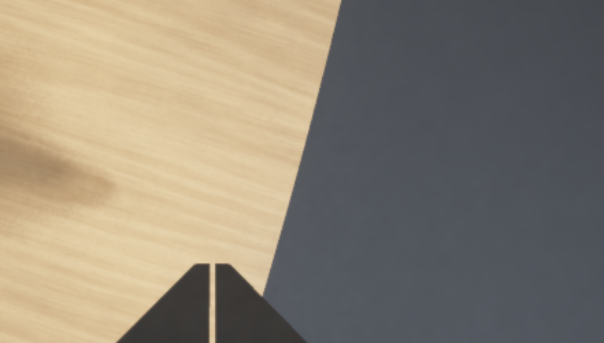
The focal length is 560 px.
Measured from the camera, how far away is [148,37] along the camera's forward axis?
155 millimetres

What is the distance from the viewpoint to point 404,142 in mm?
174

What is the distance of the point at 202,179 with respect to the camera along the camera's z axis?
0.155 meters

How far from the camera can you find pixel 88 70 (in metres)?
0.150

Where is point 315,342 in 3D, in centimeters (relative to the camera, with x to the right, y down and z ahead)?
(0.5, 5.1, 16.2)

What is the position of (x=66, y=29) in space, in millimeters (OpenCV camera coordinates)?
(-68, -42, 149)

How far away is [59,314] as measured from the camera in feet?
0.466

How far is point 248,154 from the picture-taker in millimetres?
159

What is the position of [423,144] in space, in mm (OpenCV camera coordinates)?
(39, -8, 176)

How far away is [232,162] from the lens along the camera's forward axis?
0.158 meters

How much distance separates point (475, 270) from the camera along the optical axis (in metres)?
0.177

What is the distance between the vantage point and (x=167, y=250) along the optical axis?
0.151m
